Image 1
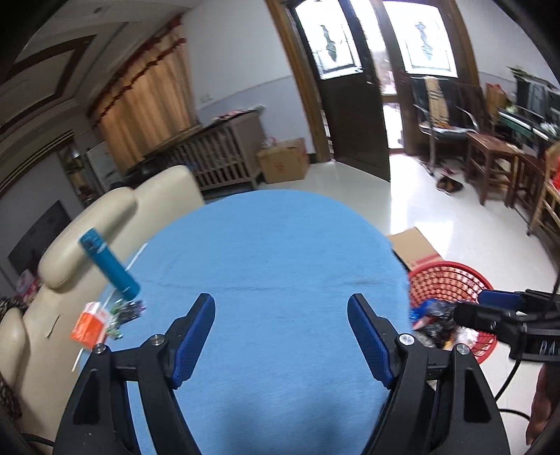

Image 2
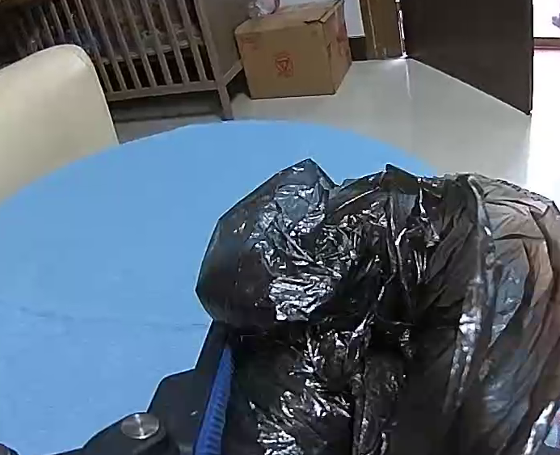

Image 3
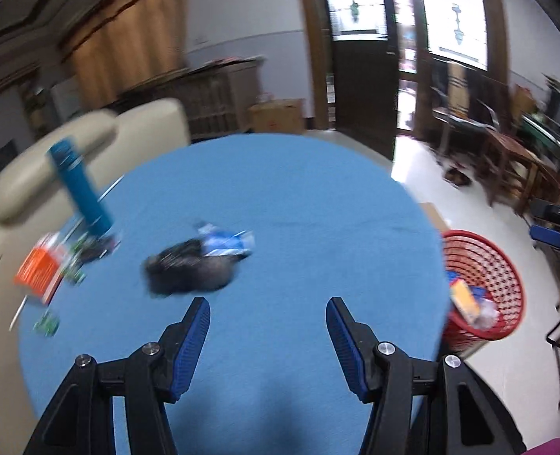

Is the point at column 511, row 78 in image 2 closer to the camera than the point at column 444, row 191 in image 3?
no
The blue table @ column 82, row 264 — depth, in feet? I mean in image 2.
2.0 feet
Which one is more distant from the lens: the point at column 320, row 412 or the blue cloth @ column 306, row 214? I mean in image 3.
the blue cloth @ column 306, row 214
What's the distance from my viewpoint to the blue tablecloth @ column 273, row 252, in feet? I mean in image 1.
1.5 feet
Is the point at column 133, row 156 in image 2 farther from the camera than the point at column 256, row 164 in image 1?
no
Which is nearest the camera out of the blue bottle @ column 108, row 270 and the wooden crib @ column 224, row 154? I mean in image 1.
the blue bottle
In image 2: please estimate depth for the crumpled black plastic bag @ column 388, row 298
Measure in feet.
0.3 feet
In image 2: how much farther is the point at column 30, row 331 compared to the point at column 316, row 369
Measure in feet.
1.4 feet
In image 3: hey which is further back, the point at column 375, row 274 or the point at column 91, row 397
the point at column 375, row 274
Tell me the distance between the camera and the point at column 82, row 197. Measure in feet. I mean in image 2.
2.4 feet
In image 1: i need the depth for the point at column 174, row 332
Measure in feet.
0.3 feet
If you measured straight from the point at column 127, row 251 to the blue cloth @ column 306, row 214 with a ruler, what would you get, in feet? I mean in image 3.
1.1 feet
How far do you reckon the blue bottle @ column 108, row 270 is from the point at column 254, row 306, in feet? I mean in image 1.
1.1 feet
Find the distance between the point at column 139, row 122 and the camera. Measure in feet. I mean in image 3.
2.4 feet
